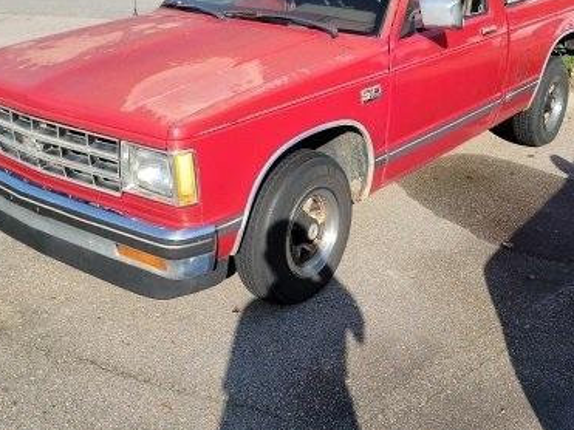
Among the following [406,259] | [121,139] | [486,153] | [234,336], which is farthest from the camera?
[486,153]

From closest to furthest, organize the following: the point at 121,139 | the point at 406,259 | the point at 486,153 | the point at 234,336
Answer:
the point at 121,139 < the point at 234,336 < the point at 406,259 < the point at 486,153

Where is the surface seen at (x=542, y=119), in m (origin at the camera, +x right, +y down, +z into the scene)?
(2.11, -0.78, 5.90)

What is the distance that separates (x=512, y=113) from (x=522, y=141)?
74cm

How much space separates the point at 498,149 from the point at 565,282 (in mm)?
2308

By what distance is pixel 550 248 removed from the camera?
4.34 m

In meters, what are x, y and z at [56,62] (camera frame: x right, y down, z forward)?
(-1.14, -0.75, 3.56)

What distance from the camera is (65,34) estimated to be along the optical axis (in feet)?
13.9

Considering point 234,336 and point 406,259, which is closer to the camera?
point 234,336

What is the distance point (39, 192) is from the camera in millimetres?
3374

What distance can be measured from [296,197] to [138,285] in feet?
2.70

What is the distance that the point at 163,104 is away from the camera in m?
3.00

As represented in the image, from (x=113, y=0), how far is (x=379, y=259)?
15.6 m

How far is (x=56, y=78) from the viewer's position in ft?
11.0

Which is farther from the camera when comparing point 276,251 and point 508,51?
point 508,51

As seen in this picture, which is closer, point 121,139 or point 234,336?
point 121,139

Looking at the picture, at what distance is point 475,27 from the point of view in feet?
14.7

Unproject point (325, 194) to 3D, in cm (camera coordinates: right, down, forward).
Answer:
(20, -11, 367)

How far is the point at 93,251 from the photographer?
3.20 meters

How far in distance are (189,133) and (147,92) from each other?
0.40 m

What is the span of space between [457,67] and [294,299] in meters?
1.76

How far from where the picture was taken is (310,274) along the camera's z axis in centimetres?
375

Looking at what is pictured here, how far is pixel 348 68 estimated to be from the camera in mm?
3530
